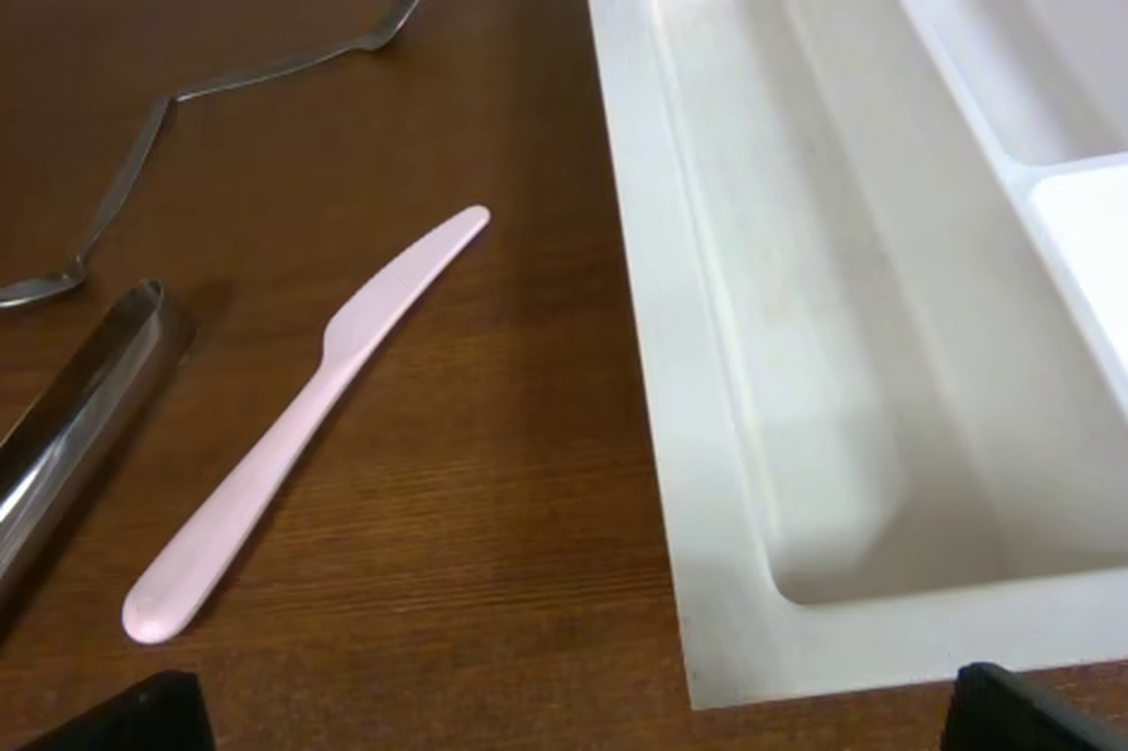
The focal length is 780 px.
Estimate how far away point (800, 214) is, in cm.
25.5
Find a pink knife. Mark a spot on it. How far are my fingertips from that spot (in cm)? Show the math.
Where the fingertips would meet: pixel (576, 710), depth ≈ 9.5 cm
Pink knife: pixel (183, 574), depth ≈ 21.8 cm
Forward = object depth − fingertip depth = 21.8 − 9.5 = 12.3 cm
Right of the fingertips ≈ -11.2 cm
Down from the fingertips ≈ 0.6 cm
Total distance = √(forward² + right² + down²) = √(12.3² + (-11.2)² + 0.6²) = 16.6 cm
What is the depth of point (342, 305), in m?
0.27
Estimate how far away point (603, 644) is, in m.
0.19
